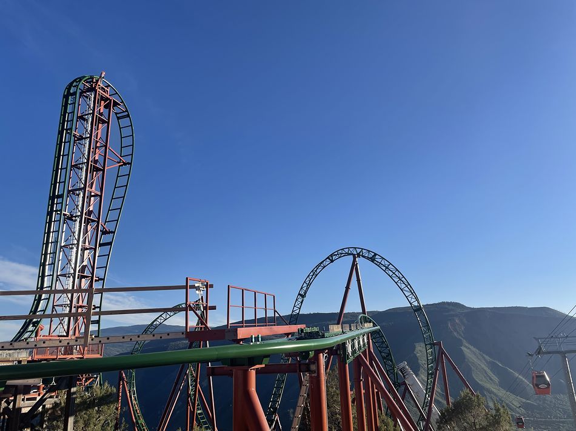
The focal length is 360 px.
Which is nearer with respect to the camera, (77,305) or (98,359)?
(98,359)

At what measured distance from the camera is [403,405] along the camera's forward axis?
755 inches

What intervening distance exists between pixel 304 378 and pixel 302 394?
0.55m

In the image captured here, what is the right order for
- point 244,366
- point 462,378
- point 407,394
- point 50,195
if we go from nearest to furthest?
point 244,366 → point 50,195 → point 462,378 → point 407,394

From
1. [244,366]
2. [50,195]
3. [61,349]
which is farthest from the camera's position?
[50,195]

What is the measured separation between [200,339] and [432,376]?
2844 centimetres

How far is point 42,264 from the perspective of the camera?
51.8ft

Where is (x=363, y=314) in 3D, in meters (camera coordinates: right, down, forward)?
(5.88, 7.73, 27.94)

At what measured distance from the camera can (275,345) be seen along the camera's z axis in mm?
5719

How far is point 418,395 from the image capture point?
39469 millimetres

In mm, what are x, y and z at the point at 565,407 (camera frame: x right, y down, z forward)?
(58885, 40776, 75938)

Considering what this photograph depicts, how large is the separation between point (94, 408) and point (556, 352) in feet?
100

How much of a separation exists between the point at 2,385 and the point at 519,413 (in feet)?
312

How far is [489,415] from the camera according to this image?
76.6 feet

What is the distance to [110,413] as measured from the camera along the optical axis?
18.4 metres

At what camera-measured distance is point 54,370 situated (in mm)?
3824

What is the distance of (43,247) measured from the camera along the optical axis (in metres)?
16.2

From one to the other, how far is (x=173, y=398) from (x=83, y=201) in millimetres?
12864

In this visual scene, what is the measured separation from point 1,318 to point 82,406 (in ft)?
42.8

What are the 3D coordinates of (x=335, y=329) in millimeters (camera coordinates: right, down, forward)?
(2006, 4817, 15109)

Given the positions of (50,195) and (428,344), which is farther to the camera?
(428,344)

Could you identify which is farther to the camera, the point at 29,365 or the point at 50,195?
the point at 50,195

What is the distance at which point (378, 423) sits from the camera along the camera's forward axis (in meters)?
22.5
